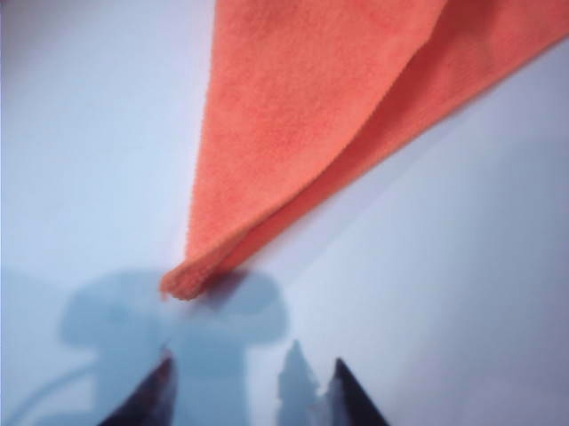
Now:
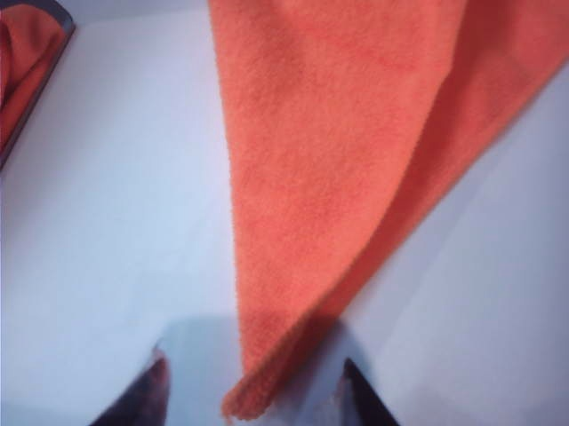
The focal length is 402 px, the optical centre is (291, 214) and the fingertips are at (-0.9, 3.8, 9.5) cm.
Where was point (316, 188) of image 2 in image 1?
[284, 117]
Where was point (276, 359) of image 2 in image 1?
[216, 253]
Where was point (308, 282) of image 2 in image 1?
[259, 198]
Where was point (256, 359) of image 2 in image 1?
[199, 250]
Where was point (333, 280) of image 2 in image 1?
[281, 201]
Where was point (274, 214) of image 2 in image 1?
[241, 132]
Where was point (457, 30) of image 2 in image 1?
[443, 5]
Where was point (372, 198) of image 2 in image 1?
[332, 138]
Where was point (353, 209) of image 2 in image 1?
[313, 145]
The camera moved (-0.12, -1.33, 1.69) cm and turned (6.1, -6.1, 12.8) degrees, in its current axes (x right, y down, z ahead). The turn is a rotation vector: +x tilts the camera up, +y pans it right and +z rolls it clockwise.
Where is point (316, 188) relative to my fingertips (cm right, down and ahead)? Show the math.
In image 1: (284, 117)
Lens distortion: small
With the camera's turn undone = (284, 117) rotated by (-6.1, 6.1, -12.8) degrees = (310, 160)
Disparity in y = 160 - 188 = -28 px
Pixels from centre = 160 - 214 = -54 px
Depth = (focal length × move down - pixels from centre × move ahead) / disparity = (402 × (-1.33) - (-54) × 1.69) / (-28) = (-534.66 - (-91.26)) / (-28) = -443.4 / (-28) = 15.8 cm
Right of the camera = (x - centre x) × depth / focal length = (316 - 291) × 15.8 / 402 = 1.0 cm
Down from the camera = (y - centre y) × depth / focal length = (188 - 214) × 15.8 / 402 = -1.0 cm
Offset = (right, down, depth) - fingertips = (1.0, -1.0, 15.8) - (-0.9, 3.8, 9.5) = (1.9, -4.8, 6.3) cm
Is that point where the fingertips would close? no
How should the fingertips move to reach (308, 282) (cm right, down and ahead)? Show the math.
In image 1: (259, 198)
Lens distortion: small
With the camera's turn undone = (259, 198) rotated by (-6.1, 6.1, -12.8) degrees = (304, 243)
Disparity in y = 243 - 282 = -39 px
Pixels from centre = 243 - 214 = 29 px
Depth = (focal length × move down - pixels from centre × move ahead) / disparity = (402 × (-1.33) - 29 × 1.69) / (-39) = (-534.66 - 49.01) / (-39) = -583.67 / (-39) = 15.0 cm
Right of the camera = (x - centre x) × depth / focal length = (308 - 291) × 15.0 / 402 = 0.6 cm
Down from the camera = (y - centre y) × depth / focal length = (282 - 214) × 15.0 / 402 = 2.5 cm
Offset = (right, down, depth) - fingertips = (0.6, 2.5, 15.0) - (-0.9, 3.8, 9.5) = (1.5, -1.3, 5.5) cm
Is that point where the fingertips would close? no
